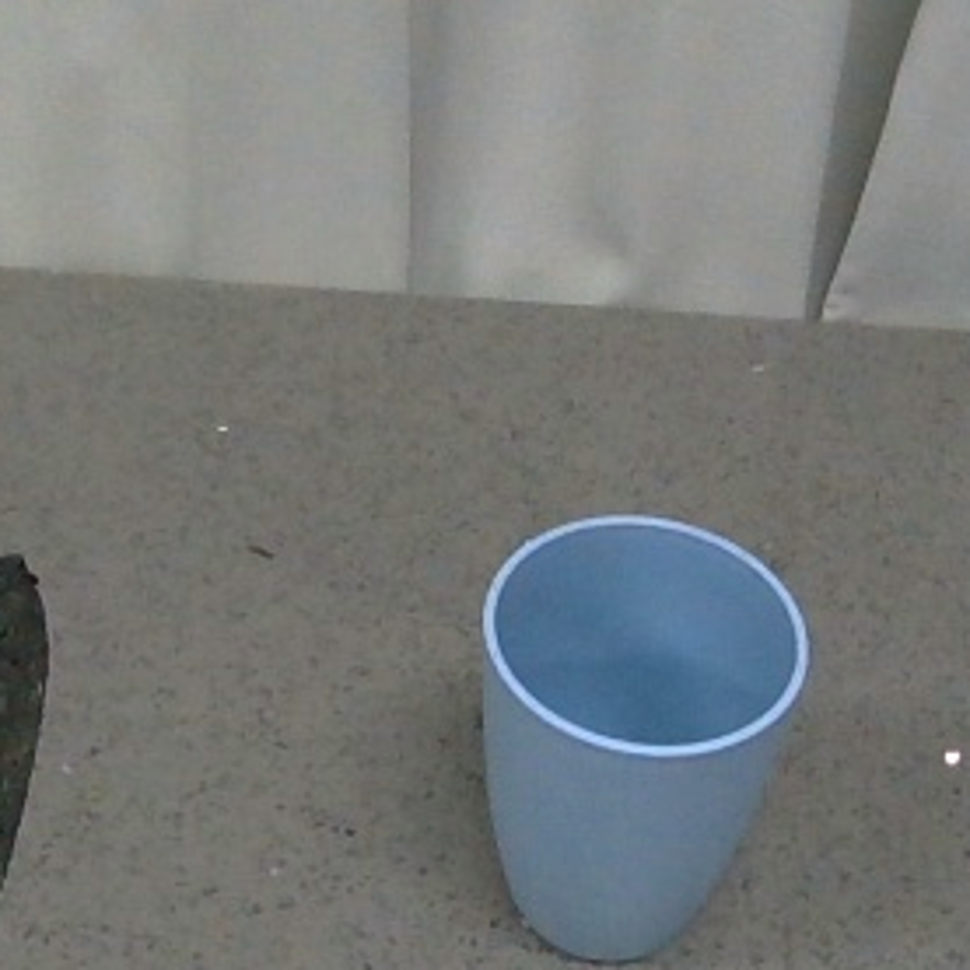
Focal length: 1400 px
how wide would u say the blue cup is
Answer in centimeters. Number only.
6.9
If I'm looking through this camera, how far away is the blue cup (centimeters)? Number only.
39.2
Whats the length of the blue cup
Answer in centimeters. Number only.
11.5
